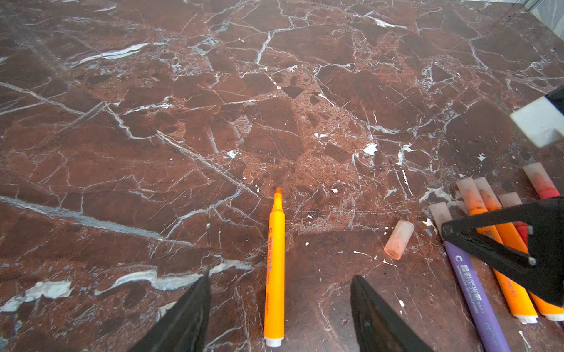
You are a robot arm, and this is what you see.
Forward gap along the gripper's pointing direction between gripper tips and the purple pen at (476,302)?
4.7 cm
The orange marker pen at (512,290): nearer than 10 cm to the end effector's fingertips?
No
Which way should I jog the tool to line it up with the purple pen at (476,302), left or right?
Right
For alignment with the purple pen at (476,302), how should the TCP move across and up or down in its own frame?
17.7 cm right, 8.7 cm down
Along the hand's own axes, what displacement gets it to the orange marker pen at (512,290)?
22.0 cm right, 8.8 cm down, 5.8 cm forward
